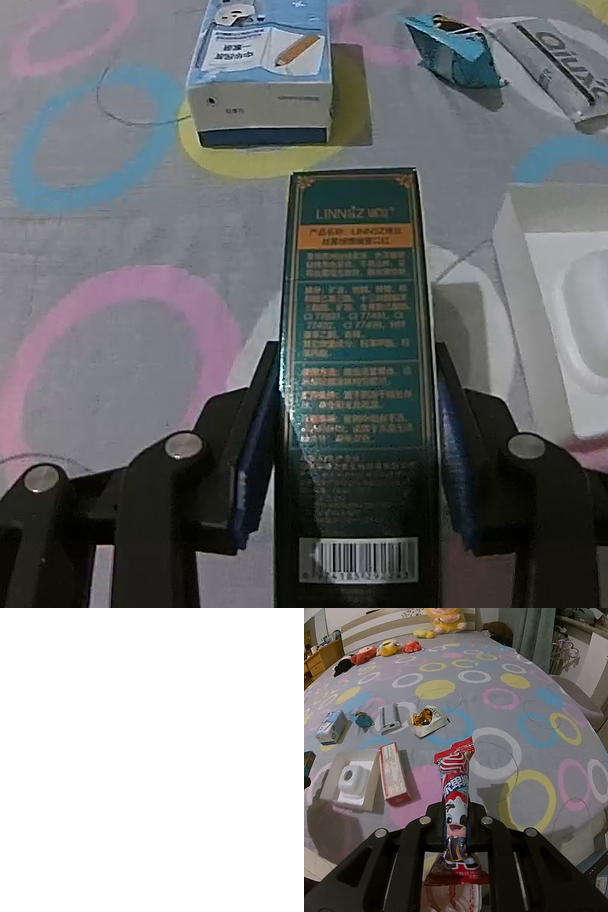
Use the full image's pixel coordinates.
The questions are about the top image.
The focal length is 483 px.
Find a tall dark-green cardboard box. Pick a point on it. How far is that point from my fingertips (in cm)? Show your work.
Where the fingertips would meet: at (355, 358), depth ≈ 13.1 cm
Tall dark-green cardboard box: at (357, 375), depth ≈ 10.1 cm
Ahead = object depth - fingertip depth = 10.1 - 13.1 = -3.0 cm
Right of the fingertips ≈ 0.1 cm
Down from the fingertips ≈ -0.4 cm
Distance = √(ahead² + right² + down²) = √((-3.0)² + 0.1² + (-0.4)²) = 3.0 cm
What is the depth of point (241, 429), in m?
0.083
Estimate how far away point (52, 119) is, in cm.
23.2
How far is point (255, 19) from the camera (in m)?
0.213
